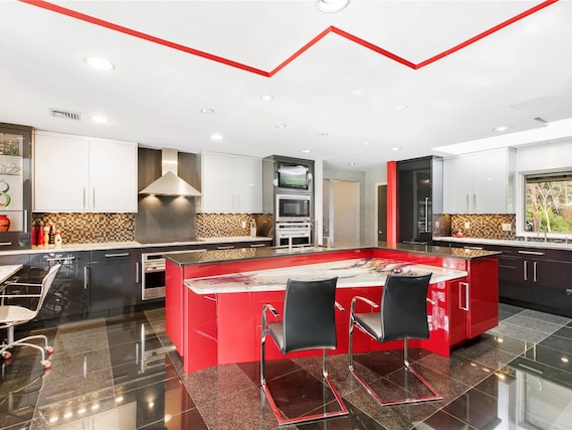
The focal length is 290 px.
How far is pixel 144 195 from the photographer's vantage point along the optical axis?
4799 millimetres

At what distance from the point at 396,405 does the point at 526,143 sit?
4764mm

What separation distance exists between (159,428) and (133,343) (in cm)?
150

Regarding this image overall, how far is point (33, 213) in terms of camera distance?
398 centimetres

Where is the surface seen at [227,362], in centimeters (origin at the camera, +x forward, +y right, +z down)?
(268, -53, 134)

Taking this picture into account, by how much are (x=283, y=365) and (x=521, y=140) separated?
494cm

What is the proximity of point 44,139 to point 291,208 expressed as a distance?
3.81 metres

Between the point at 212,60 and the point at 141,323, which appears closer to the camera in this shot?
the point at 212,60

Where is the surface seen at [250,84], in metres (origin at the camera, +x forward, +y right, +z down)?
(2.50, -0.30, -1.11)

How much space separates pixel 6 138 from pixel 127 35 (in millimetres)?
2995

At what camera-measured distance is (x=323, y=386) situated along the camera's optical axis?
92.7 inches

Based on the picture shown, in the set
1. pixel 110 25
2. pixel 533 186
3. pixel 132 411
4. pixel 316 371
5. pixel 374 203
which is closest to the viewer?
pixel 110 25

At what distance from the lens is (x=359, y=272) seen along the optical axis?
275 centimetres

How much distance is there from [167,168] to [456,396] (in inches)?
185

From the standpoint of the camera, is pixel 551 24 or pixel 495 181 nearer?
pixel 551 24

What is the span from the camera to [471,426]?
1.92 m

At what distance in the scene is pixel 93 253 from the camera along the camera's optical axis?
3.84 meters

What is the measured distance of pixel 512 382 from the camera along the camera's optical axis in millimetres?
2448

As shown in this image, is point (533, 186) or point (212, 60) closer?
point (212, 60)

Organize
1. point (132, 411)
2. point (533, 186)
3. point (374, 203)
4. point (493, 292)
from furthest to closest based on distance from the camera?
1. point (374, 203)
2. point (533, 186)
3. point (493, 292)
4. point (132, 411)

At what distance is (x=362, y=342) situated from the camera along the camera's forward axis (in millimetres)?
2982

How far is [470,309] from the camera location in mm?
3075

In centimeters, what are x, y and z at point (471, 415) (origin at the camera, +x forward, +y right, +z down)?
(203, 126, 136)
